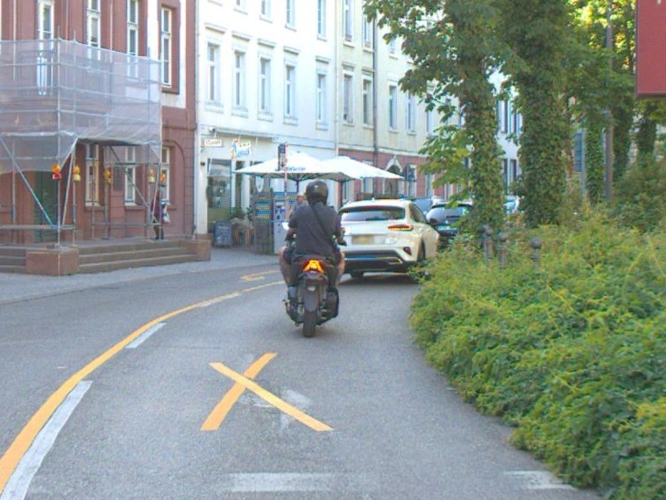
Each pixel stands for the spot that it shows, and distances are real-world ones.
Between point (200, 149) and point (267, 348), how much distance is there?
30014 millimetres

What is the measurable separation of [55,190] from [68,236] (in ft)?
3.84

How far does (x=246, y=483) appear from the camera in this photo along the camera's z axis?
753cm

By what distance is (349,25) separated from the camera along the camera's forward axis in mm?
60314

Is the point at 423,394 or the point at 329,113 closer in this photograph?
the point at 423,394

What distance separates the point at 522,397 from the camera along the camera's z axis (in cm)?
965

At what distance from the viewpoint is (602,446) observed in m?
7.47

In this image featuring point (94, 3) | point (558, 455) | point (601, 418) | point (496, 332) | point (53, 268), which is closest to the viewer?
point (601, 418)

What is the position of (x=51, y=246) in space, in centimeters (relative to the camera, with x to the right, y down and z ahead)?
(-674, -7, 3346)

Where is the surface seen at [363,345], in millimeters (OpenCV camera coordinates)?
(310, 959, 15206)

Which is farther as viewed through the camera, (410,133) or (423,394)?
(410,133)

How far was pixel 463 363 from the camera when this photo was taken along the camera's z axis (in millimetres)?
11356

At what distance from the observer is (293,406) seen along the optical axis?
10.4 m

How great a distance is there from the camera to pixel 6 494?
725cm

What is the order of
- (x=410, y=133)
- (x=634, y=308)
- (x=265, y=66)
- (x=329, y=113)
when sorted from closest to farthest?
(x=634, y=308) → (x=265, y=66) → (x=329, y=113) → (x=410, y=133)

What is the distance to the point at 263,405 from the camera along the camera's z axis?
34.5 ft

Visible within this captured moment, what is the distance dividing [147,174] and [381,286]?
16.6 m

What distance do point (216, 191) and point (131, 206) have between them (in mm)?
7673

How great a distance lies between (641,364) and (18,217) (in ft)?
87.5

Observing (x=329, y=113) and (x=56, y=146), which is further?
(x=329, y=113)

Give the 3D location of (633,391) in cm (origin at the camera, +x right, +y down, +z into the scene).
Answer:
(152, 69, 741)

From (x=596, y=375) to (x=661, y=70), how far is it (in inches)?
128

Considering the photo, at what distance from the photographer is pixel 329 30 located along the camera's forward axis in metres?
57.5
